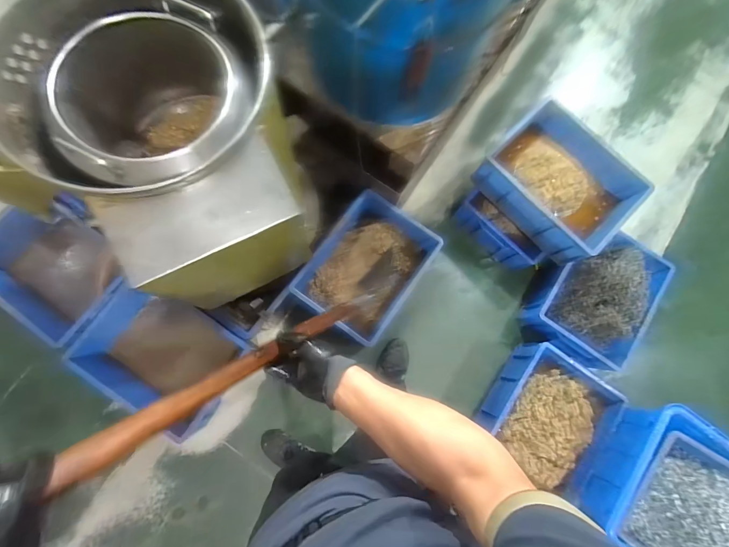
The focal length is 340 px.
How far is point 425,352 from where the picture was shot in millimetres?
1354

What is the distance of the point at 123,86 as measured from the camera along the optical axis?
0.799 m

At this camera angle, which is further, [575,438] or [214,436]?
[214,436]

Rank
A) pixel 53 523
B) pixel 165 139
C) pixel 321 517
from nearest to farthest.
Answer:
pixel 321 517 → pixel 165 139 → pixel 53 523

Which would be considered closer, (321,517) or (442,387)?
(321,517)

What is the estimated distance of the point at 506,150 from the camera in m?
1.233

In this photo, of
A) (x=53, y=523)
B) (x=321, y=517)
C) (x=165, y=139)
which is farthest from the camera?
(x=53, y=523)

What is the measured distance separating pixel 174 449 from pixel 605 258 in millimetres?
1643

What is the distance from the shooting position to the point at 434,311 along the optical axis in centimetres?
138.5

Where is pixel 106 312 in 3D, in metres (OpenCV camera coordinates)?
(-0.859, 0.130, 1.142)

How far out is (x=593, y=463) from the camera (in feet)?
3.748

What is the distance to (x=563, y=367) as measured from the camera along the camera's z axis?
3.976 ft

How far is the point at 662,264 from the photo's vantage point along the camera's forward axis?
1223mm

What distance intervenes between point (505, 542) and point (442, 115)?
1.164m

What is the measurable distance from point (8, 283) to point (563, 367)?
79.95 inches

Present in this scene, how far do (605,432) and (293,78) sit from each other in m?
1.594

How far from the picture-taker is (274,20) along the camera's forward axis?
1088mm

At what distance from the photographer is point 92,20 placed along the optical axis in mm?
645

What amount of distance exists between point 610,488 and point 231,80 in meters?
1.515

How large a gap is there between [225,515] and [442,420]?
116.9 centimetres

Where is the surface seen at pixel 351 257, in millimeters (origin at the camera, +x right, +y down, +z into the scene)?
(-49, -60, 1314)

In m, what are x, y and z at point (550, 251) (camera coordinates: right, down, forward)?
(0.652, -0.076, 1.201)
